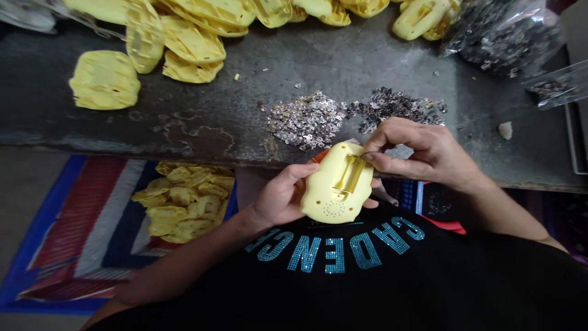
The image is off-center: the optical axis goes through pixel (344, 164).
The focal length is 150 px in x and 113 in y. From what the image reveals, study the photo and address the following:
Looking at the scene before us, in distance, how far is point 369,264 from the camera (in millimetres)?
137

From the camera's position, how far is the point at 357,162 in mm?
179

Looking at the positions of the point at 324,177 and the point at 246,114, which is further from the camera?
the point at 246,114

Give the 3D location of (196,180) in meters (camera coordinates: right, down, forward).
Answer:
(-0.645, 0.092, 0.646)

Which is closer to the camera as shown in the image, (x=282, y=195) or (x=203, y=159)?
(x=282, y=195)

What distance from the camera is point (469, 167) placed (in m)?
0.141

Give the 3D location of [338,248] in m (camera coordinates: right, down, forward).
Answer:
(-0.006, 0.112, 0.150)

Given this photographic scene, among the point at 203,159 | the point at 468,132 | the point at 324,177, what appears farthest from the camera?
the point at 468,132

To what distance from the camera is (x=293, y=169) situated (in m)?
0.148

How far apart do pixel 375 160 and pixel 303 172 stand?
0.243 feet

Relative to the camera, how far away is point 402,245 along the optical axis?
0.474 feet

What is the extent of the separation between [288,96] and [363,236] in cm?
29.7

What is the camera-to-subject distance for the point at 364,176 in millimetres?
168

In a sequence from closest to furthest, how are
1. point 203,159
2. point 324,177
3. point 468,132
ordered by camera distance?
point 324,177 < point 203,159 < point 468,132

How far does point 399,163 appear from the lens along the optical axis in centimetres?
14.3

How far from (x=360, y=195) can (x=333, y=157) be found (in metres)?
0.064

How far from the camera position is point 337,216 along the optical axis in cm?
15.3

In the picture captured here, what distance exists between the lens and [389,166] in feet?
0.466

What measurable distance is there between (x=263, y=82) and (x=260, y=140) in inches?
5.34

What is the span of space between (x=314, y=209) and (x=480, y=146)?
353 mm

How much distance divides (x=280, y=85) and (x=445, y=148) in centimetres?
28.8

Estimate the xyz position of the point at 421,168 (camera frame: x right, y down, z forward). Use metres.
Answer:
(0.072, 0.005, 0.141)
